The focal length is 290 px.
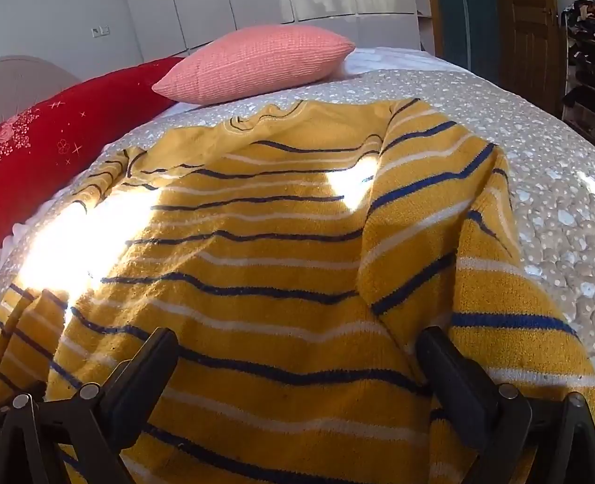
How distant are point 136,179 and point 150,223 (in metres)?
0.121

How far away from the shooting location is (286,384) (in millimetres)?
102

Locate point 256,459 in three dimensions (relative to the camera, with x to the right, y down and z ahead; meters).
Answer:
(-0.014, 0.076, 0.079)

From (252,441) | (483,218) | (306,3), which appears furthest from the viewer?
(306,3)

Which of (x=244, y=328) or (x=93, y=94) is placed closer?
(x=244, y=328)

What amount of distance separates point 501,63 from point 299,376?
3.382 m

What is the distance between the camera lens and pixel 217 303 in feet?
0.454

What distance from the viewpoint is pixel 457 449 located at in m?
0.063

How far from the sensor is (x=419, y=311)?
10.5 cm

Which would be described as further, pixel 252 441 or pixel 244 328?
pixel 244 328

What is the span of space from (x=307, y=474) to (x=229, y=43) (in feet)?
2.116

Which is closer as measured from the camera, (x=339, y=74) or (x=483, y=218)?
(x=483, y=218)

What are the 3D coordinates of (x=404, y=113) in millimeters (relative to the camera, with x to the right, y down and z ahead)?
(82, -98, 195)

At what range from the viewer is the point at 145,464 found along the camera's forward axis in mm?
78

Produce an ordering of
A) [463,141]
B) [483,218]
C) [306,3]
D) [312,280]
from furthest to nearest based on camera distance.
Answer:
1. [306,3]
2. [463,141]
3. [312,280]
4. [483,218]

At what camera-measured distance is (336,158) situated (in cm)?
23.4

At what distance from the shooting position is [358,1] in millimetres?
1425

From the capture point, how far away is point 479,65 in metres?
2.181

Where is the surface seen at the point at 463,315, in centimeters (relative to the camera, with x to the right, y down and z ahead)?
(6.2, 2.7, 9.2)

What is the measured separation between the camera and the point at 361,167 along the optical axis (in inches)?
7.81

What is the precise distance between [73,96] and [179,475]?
74.2cm

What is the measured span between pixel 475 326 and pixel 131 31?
268.3 centimetres

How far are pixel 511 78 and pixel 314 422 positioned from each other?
3.214 meters
